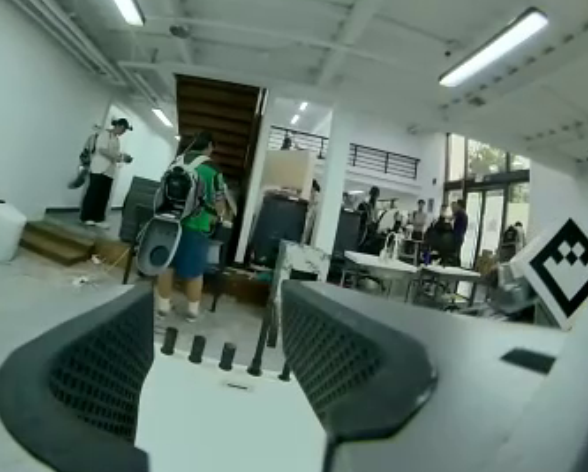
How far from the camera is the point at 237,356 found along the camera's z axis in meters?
2.036

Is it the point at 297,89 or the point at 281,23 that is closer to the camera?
the point at 281,23

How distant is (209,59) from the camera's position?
9.419ft

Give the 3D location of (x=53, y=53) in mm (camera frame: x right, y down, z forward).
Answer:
(-2812, -2053, 1808)

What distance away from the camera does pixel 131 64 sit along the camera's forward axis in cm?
249.2

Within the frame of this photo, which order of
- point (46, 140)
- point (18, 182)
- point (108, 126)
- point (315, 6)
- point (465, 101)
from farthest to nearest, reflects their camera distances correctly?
point (108, 126) > point (465, 101) > point (46, 140) > point (18, 182) > point (315, 6)

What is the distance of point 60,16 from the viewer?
1328mm

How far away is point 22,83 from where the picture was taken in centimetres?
155.6

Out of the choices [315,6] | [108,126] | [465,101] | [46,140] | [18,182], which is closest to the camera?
[315,6]

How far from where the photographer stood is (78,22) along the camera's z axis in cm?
182.1

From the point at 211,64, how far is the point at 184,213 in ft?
8.085

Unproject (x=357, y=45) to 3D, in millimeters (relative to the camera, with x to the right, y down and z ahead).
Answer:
(770, -1894, 2347)

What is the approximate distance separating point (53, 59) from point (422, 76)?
15.007 feet

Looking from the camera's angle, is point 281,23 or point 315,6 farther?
point 281,23

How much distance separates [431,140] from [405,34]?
314.2 centimetres

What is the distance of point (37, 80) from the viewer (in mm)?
1761

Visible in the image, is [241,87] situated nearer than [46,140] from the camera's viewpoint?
No

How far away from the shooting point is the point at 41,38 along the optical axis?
151.8 cm

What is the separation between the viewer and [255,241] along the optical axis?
11.254 feet

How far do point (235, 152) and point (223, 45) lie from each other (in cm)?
209.1

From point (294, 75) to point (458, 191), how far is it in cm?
363.0

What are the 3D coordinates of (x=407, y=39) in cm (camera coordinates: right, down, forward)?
(121.2, -177.0, 213.2)

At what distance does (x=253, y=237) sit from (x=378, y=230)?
77.89 inches
